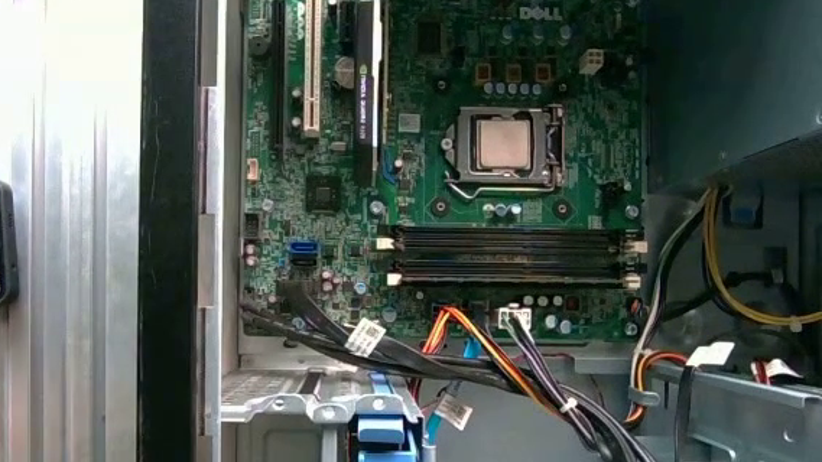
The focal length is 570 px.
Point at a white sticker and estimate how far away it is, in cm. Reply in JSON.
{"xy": [714, 354], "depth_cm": 27.9}
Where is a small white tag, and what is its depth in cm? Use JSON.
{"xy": [367, 332], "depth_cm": 27.4}
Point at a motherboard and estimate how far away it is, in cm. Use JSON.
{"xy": [444, 93], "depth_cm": 34.8}
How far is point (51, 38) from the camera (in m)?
0.361
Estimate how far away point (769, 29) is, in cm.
25.4
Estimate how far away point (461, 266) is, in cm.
33.8
